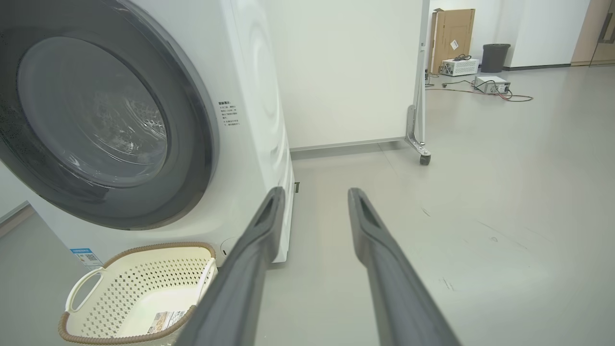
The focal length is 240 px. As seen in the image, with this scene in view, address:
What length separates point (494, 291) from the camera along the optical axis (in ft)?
1.815

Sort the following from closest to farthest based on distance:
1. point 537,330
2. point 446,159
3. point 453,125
point 537,330, point 446,159, point 453,125

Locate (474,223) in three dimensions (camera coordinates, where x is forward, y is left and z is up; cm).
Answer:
(74.9, -53.6, -10.4)

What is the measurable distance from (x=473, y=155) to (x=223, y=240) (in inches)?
45.78

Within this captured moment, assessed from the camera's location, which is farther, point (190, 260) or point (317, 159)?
point (317, 159)

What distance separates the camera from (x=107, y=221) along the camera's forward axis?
520 mm

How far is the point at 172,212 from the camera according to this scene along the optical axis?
1.645ft

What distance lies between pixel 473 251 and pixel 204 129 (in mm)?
754

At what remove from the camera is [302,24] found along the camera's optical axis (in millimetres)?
930

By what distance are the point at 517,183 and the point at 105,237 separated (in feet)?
4.515

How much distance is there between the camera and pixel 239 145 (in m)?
0.475

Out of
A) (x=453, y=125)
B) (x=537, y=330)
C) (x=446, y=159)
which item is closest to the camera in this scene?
(x=537, y=330)

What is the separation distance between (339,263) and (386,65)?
0.863 meters

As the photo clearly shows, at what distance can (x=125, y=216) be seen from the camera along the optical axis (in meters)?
0.517

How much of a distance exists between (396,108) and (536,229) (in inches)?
28.43

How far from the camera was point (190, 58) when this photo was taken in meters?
0.395

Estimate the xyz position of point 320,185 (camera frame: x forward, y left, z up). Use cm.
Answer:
(105.8, -5.8, 2.6)

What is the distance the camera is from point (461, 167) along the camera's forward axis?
103.6 cm

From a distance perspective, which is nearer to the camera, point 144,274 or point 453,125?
point 144,274

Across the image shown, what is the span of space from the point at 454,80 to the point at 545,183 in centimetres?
216.8

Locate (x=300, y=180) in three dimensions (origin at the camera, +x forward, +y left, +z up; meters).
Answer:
(1.116, 0.034, 0.048)

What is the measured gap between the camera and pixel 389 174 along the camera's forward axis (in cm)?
106.4

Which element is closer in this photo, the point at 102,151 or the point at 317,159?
the point at 102,151
